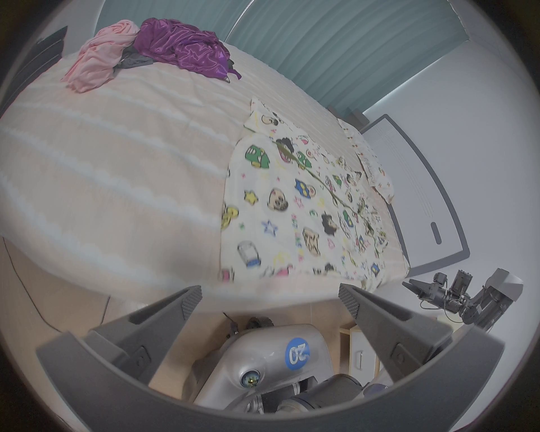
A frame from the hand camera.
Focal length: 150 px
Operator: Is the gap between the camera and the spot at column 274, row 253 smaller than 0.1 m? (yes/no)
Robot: no
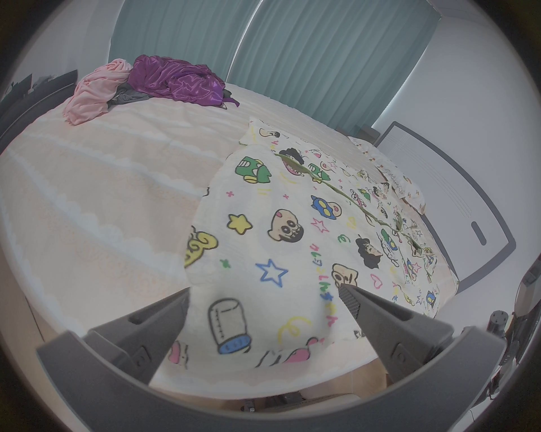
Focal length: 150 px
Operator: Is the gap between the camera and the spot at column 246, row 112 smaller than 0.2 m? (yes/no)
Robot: no
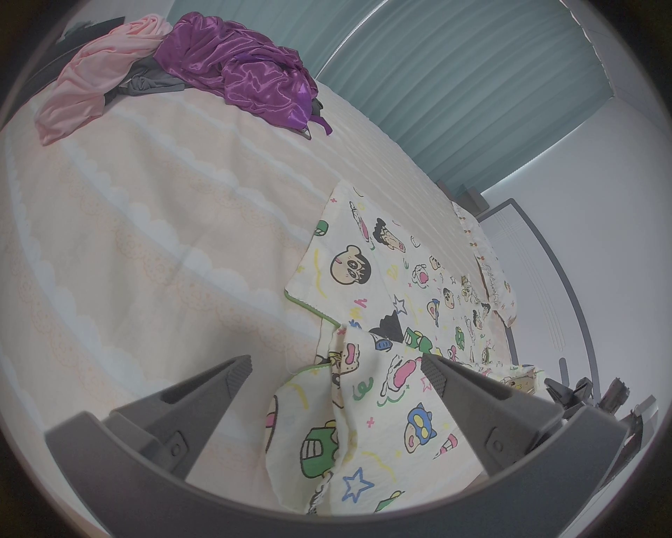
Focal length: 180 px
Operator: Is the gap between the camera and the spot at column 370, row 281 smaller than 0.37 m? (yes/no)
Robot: yes
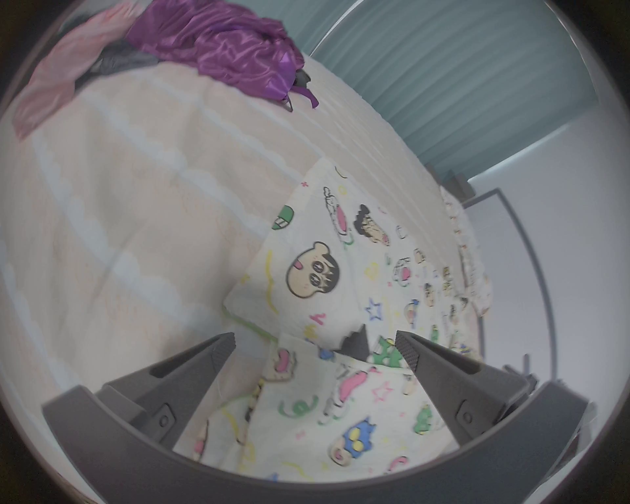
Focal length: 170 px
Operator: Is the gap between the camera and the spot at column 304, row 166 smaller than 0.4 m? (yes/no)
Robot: yes
